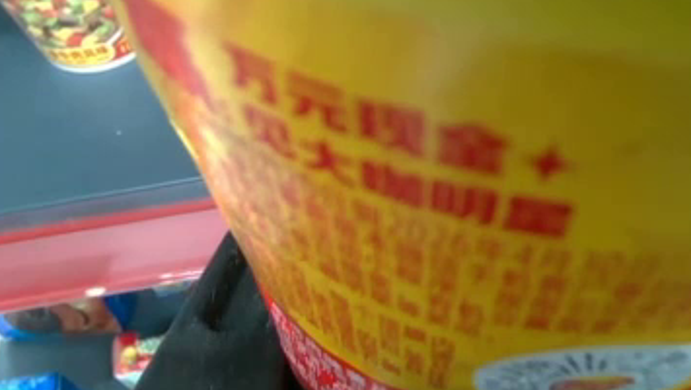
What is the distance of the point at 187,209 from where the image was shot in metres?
0.29

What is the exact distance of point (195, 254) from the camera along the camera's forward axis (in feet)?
1.01

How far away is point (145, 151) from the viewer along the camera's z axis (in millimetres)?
315

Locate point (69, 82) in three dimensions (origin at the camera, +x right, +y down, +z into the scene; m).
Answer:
(-0.144, -0.059, 0.347)

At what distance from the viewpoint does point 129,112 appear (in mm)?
330

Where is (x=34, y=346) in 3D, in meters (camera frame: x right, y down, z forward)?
(-0.309, 0.151, 0.674)

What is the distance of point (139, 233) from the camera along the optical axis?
11.70 inches

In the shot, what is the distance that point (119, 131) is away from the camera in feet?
1.06

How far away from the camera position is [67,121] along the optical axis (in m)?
0.33

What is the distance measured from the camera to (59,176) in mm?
312

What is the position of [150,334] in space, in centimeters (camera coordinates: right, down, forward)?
(-18.3, 13.2, 63.1)

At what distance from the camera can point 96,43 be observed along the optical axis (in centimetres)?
33.3

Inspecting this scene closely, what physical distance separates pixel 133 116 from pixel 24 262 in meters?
0.08

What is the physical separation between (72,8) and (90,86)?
4.6 centimetres
